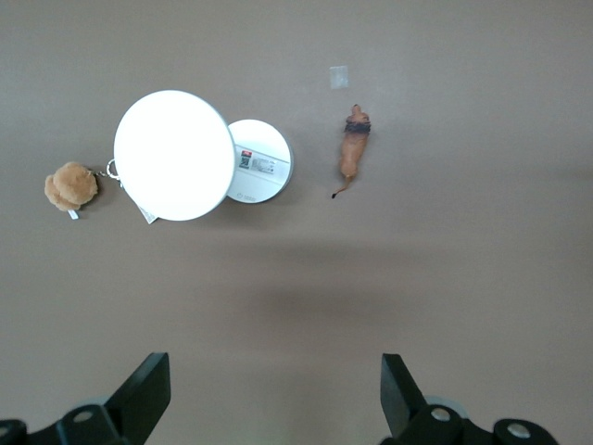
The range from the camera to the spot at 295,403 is 23.8 in.
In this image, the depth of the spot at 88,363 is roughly 24.9 in.
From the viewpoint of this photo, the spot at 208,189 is 13.0 in away.
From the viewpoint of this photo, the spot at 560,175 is 19.7 in away.
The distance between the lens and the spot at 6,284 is 24.5 in.
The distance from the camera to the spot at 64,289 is 24.1 in.
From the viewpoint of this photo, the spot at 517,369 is 21.8 in away.
